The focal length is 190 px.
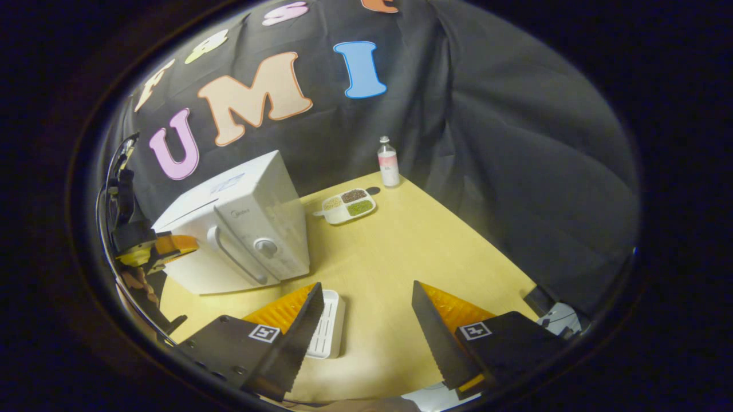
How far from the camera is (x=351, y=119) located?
57.5 centimetres

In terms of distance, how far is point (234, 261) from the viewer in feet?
0.827

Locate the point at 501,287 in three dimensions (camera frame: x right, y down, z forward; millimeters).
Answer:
(257, 167, 243)

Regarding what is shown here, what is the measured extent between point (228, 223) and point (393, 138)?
640mm

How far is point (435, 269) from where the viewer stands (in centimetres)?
32.6

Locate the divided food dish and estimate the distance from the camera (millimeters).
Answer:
[346, 206], 559 millimeters

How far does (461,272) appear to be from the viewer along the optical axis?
0.999ft

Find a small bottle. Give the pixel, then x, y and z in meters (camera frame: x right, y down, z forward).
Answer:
[388,162], at (0.070, -0.169, 0.555)

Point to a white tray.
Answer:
(327,325)

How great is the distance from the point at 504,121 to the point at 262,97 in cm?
85.1

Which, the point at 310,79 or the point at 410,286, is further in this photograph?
the point at 310,79

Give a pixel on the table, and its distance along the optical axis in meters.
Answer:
[401,252], 0.385 meters

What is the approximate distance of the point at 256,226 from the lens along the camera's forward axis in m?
0.259

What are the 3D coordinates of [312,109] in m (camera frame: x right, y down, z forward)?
(-0.180, -0.381, 0.503)

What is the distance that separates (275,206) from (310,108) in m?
0.425

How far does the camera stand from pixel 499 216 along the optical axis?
2.258 ft

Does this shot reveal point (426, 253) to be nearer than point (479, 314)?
No

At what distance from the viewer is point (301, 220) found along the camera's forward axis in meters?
0.475

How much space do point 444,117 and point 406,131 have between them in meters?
0.225

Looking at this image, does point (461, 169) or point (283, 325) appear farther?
point (461, 169)

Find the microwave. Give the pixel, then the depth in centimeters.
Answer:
[240, 229], 25.1 centimeters

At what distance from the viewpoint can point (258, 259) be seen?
0.971 feet
